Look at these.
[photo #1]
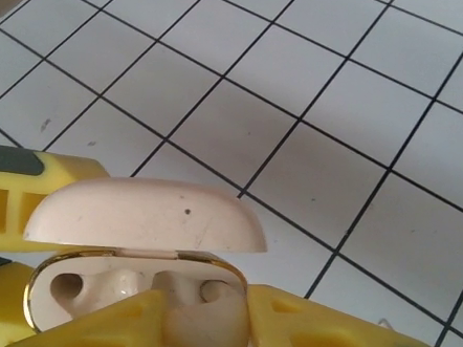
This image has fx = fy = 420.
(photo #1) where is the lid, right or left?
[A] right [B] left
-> B
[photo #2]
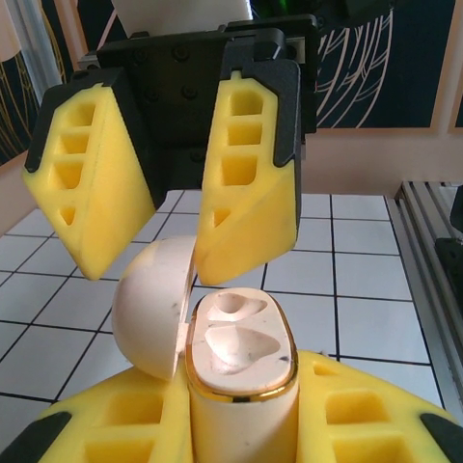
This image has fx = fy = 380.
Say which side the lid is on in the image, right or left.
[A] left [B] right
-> A
